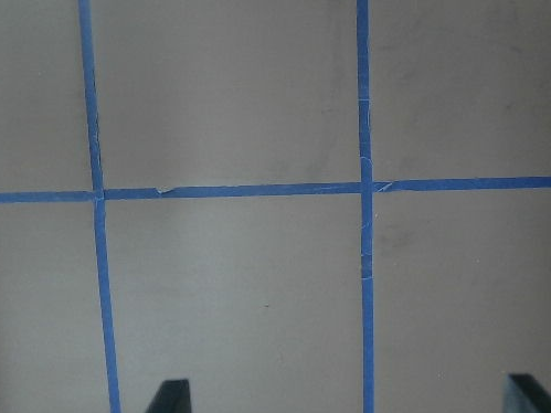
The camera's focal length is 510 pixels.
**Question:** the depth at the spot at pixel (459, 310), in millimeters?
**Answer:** 462 mm

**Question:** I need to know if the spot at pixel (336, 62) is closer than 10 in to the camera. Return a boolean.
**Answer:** false

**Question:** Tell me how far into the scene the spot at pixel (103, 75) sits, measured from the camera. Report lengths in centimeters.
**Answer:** 46.4 cm

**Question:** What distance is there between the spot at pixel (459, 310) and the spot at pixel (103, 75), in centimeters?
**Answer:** 38.4 cm

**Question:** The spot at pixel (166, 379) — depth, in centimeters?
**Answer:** 50.1 cm

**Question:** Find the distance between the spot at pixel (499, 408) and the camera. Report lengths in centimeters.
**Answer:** 47.1 cm

